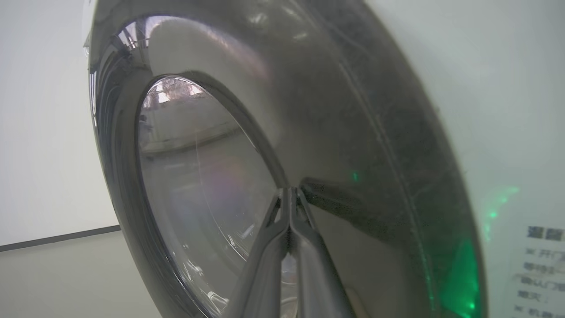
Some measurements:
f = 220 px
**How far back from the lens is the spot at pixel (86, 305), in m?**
Around 0.69 m.

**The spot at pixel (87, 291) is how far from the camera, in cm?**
Around 75 cm.

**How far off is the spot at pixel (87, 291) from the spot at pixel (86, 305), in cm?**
Around 9 cm.

